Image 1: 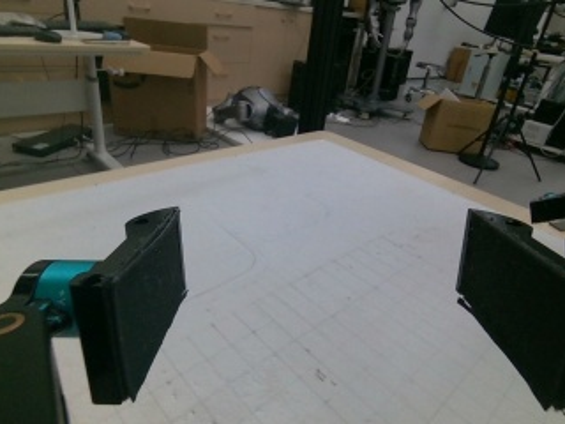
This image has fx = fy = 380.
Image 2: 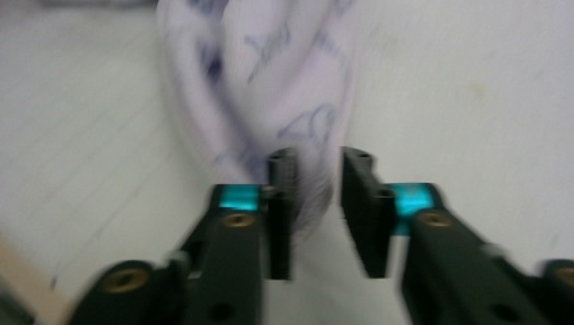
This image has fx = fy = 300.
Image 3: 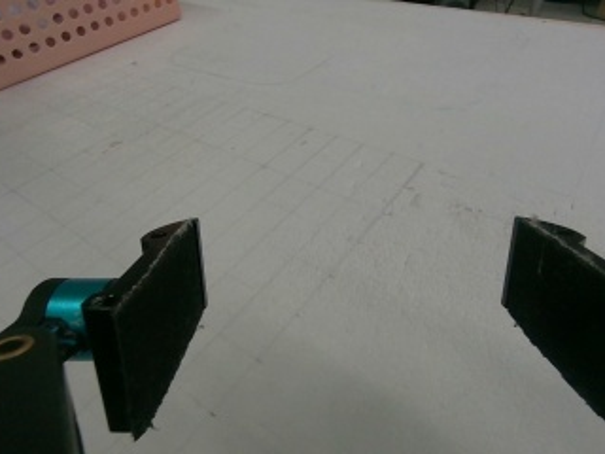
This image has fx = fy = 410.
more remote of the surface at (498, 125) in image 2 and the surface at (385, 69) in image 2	The surface at (385, 69) in image 2
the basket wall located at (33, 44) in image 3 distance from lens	0.36 meters
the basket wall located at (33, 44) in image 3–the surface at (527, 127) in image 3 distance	0.40 meters
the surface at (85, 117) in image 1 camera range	2.16 meters
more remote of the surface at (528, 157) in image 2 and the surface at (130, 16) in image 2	The surface at (130, 16) in image 2
